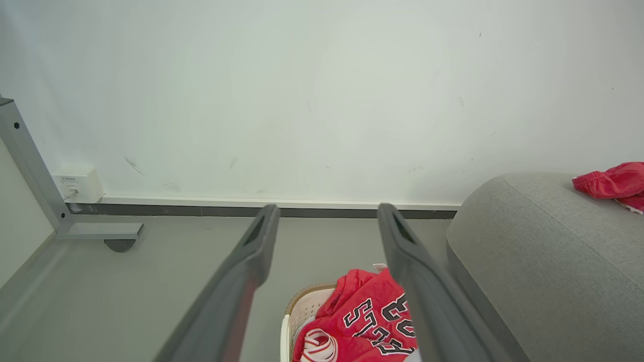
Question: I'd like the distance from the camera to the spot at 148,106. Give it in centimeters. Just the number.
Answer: 58.7

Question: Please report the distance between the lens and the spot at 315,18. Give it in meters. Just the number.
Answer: 0.535

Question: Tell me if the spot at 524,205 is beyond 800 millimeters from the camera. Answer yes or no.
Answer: No

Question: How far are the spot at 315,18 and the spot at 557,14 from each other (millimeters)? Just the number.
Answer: 627

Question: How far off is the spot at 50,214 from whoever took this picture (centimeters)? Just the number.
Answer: 52.8

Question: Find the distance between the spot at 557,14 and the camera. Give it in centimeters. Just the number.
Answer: 58.8

